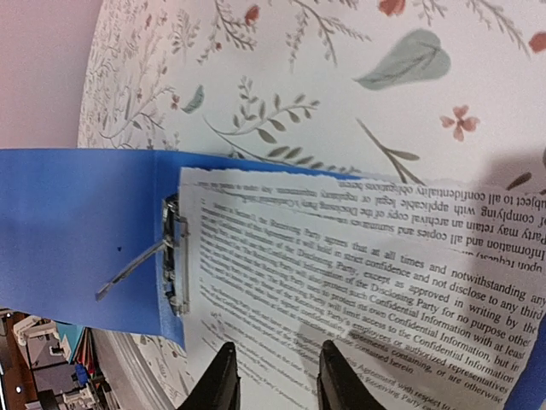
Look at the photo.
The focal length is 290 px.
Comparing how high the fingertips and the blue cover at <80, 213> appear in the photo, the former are lower.
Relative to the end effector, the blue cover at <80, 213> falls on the left.
